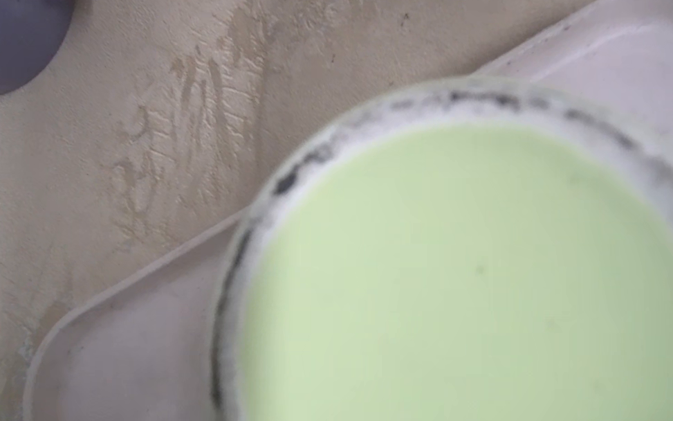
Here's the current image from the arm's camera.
(1) Could you tell me how far apart the point at <371, 73> and the point at <143, 341> really are? A rough figure will do. Write numbers in words.
Solution: One hundred twenty-five millimetres
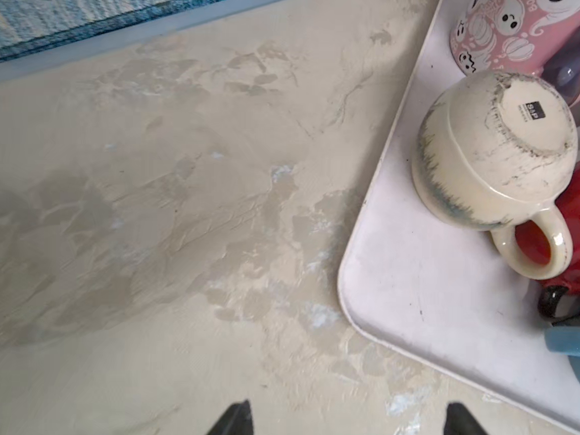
(2) Could you tell me how far apart the point at <392, 158> and the point at <556, 129> really are? A rough figure will do. Write numbers in words.
Solution: One hundred seventeen millimetres
